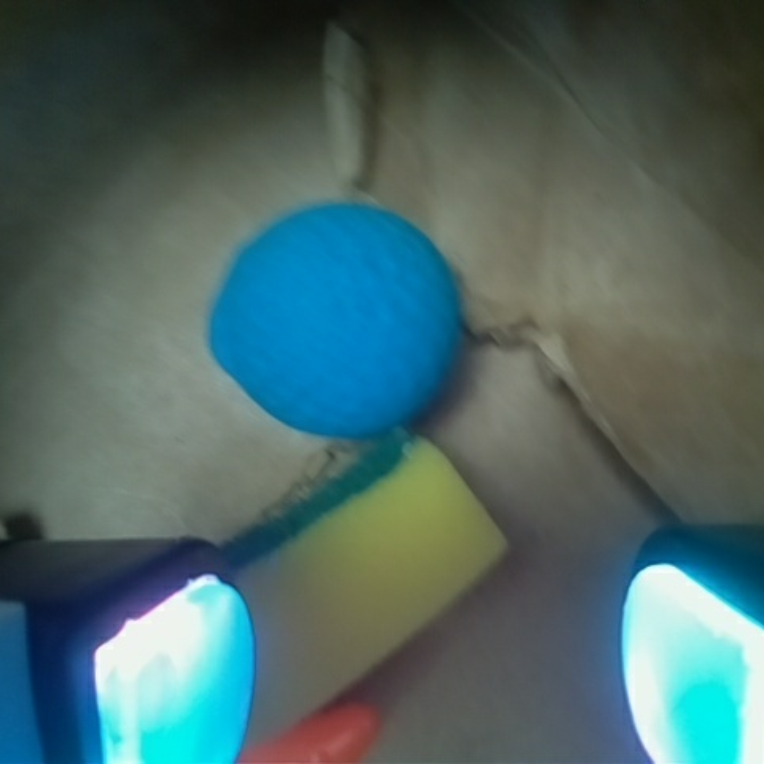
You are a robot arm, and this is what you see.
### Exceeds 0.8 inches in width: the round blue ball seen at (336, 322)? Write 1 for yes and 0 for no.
1

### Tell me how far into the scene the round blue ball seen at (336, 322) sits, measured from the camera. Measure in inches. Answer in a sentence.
Its depth is about 3 inches.

